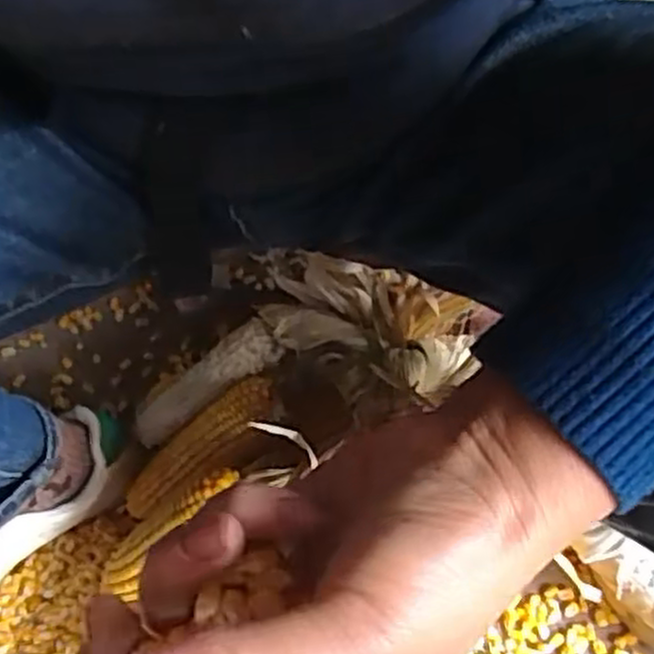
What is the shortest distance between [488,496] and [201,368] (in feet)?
1.460

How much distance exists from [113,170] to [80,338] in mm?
372

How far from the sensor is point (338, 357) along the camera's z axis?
0.579 m

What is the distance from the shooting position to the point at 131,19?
23.5cm

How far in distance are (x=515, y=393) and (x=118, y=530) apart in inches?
19.66

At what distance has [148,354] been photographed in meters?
0.737

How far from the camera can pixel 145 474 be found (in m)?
0.612

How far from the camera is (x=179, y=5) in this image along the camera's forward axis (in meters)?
0.227

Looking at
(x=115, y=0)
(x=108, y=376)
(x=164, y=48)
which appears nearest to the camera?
(x=115, y=0)

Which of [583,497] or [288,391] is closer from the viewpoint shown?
[583,497]

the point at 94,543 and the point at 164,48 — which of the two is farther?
the point at 94,543

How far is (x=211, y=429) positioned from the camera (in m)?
0.579

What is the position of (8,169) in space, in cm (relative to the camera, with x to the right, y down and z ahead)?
(-15.8, -7.7, 39.6)

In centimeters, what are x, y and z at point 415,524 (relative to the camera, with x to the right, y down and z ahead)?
(2.0, 4.4, 17.2)

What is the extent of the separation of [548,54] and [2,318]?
302 mm

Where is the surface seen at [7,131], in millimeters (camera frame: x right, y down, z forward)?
(-158, -96, 397)

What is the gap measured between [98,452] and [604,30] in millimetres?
448

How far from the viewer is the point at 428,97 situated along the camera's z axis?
39.0 centimetres

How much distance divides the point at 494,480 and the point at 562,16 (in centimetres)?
27.4

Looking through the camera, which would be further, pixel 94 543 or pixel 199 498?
pixel 94 543

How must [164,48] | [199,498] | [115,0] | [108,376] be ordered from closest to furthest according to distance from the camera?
[115,0]
[164,48]
[199,498]
[108,376]

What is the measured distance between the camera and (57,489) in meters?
0.569

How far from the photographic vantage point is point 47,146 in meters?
0.406
